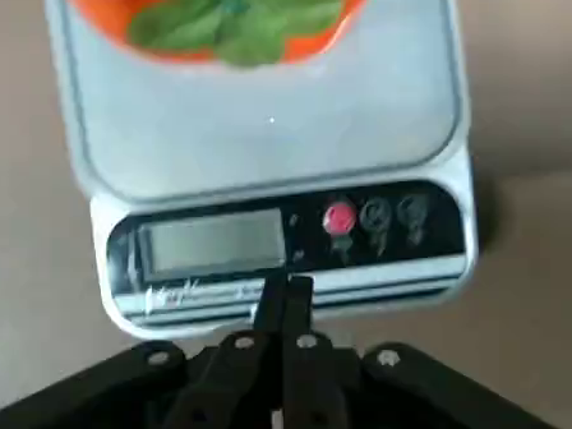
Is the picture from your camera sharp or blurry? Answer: It's somewhat blurry, so the lettering on the scale is hard to read.
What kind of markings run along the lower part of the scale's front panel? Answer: There are horizontal dark and light stripes along the lower part of the panel.
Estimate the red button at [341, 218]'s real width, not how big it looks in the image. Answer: Around 13 mm
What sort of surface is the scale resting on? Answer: A plain, brownish flat surface
